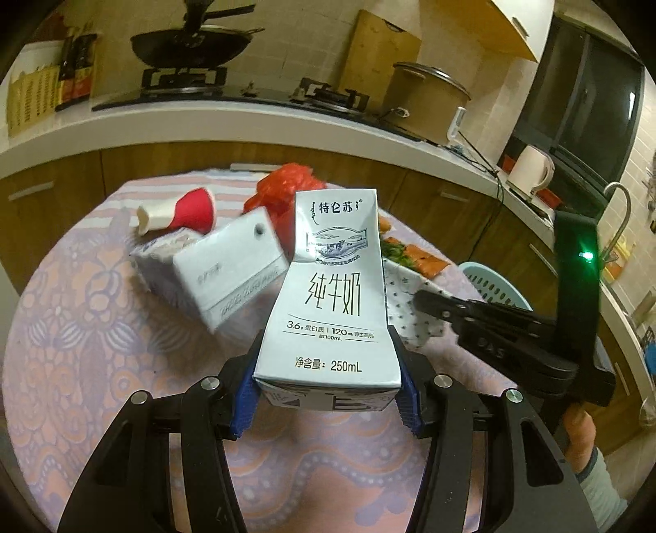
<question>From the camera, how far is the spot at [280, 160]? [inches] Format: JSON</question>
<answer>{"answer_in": 15.3}</answer>
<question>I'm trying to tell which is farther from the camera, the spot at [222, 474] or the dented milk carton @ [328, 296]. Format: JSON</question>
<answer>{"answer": "dented milk carton @ [328, 296]"}</answer>
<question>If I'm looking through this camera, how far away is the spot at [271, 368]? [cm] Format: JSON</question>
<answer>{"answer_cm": 8.4}</answer>
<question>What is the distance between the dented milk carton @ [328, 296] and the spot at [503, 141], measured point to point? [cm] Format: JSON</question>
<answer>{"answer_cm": 153.9}</answer>
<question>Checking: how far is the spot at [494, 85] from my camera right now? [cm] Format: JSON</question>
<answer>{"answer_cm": 80.2}</answer>
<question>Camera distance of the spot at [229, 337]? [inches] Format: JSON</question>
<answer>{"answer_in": 7.0}</answer>
